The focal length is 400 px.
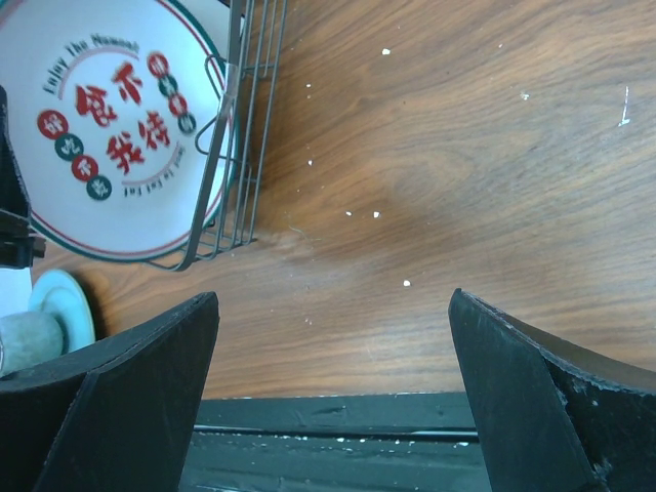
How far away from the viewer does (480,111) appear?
0.987ft

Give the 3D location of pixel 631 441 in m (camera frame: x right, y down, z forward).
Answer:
(0.043, 0.028, 0.058)

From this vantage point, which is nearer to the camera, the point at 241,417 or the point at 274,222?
the point at 274,222

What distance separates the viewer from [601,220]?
10.34 inches

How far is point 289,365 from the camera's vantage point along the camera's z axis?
1.325 feet

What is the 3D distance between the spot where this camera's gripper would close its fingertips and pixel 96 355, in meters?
0.080

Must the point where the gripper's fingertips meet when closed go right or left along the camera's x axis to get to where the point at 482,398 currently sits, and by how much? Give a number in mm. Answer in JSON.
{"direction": "right", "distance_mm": 44}

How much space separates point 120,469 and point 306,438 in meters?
0.339

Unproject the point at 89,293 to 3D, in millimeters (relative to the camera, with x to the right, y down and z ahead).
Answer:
(-373, 63, 604)

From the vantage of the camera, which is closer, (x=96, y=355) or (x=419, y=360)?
(x=96, y=355)

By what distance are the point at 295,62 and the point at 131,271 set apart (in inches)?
13.95

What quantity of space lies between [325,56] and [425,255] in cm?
20.7

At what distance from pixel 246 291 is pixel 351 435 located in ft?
0.585

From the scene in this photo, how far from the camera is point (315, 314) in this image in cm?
38.6

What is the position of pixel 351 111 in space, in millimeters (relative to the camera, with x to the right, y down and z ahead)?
(13, -126, 359)

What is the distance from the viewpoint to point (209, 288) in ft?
1.519

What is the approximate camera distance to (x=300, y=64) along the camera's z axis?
38.7 cm

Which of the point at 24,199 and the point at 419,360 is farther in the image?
the point at 419,360

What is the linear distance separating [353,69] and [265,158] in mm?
123

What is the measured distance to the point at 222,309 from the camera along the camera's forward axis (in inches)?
17.80

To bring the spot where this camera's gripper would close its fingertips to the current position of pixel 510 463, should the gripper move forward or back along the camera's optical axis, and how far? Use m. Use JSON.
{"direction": "back", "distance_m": 0.052}

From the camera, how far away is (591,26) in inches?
10.32

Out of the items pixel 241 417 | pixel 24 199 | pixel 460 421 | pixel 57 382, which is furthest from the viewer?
pixel 241 417

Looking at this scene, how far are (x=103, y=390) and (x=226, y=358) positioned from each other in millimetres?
394

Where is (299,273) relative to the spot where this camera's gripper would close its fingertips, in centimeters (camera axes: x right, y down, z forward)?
(-3.4, 0.2, 24.4)

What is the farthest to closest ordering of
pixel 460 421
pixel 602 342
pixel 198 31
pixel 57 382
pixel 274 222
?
pixel 274 222 → pixel 198 31 → pixel 460 421 → pixel 602 342 → pixel 57 382

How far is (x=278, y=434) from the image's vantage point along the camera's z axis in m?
0.414
